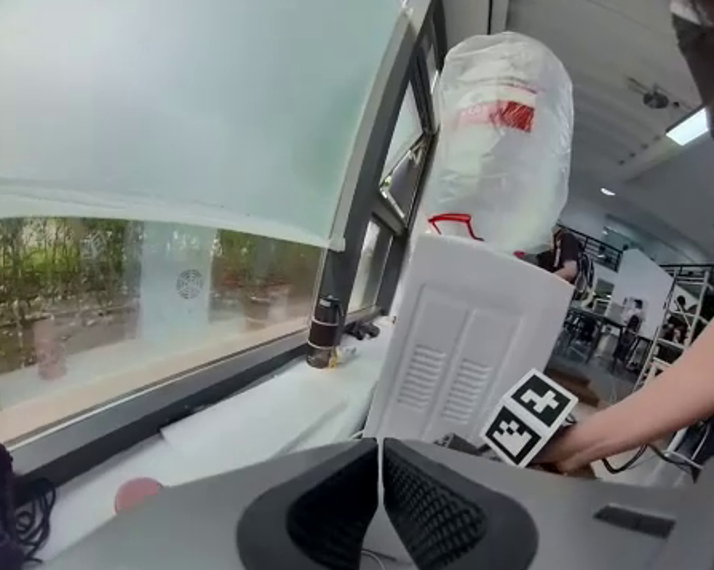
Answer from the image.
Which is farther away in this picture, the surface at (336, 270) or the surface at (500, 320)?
the surface at (336, 270)
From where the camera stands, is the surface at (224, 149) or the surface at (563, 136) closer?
the surface at (563, 136)
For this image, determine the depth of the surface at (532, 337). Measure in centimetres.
around 32.7 cm
